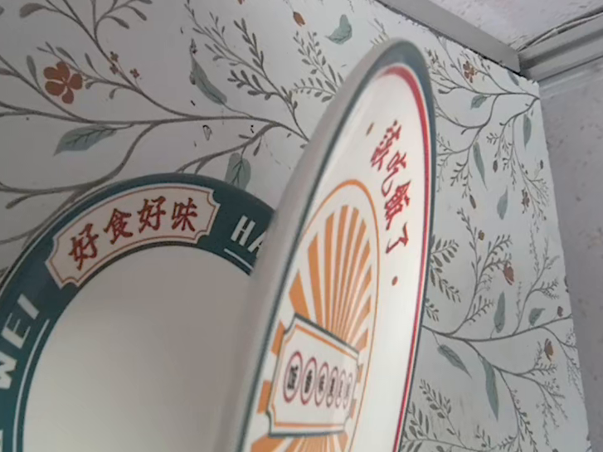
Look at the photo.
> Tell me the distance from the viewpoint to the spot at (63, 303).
17.9 cm from the camera.
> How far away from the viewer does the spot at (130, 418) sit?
19.7 cm from the camera.
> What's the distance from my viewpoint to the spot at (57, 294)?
17.6 cm or so.
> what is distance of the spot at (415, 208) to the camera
19.7 cm from the camera.
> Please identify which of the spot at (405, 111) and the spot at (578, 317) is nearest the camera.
Going with the spot at (405, 111).
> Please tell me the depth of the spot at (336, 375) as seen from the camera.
The depth is 16.5 cm.
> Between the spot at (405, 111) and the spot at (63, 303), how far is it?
12.3 cm
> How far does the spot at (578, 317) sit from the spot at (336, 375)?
It's about 49.0 cm.
